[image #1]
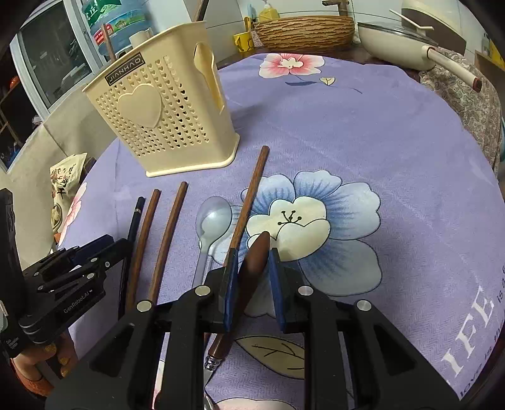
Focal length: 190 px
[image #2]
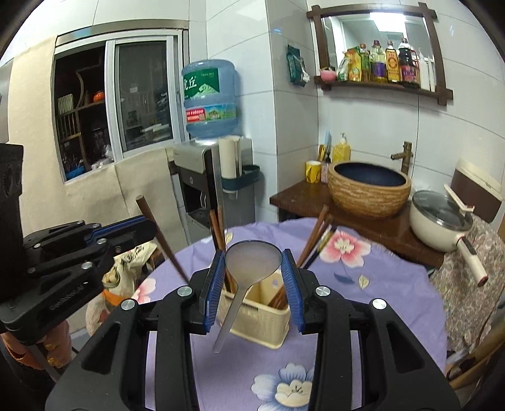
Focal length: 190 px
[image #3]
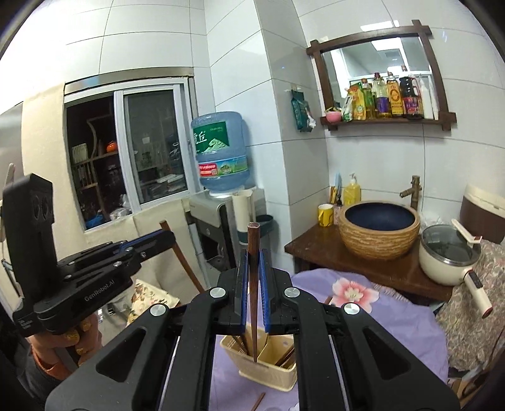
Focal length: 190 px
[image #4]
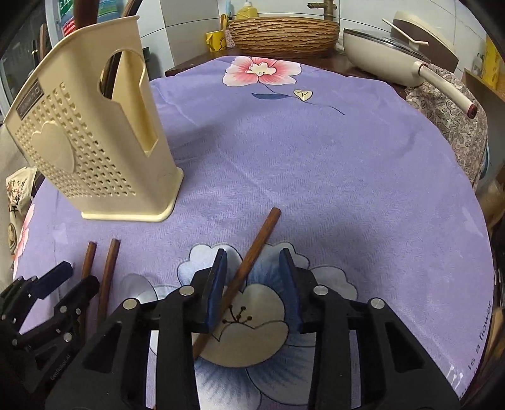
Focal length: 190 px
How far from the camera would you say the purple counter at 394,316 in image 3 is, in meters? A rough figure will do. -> 0.36m
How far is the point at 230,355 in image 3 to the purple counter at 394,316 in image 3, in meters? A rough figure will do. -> 0.44m
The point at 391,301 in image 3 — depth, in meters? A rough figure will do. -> 0.41m
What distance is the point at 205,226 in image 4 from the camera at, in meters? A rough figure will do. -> 0.15m
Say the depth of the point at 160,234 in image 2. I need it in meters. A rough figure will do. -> 0.15m
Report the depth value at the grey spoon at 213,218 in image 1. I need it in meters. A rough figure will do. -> 0.17m
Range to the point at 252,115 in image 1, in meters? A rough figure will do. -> 0.27m
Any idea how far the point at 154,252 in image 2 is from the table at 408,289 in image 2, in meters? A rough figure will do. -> 0.72m
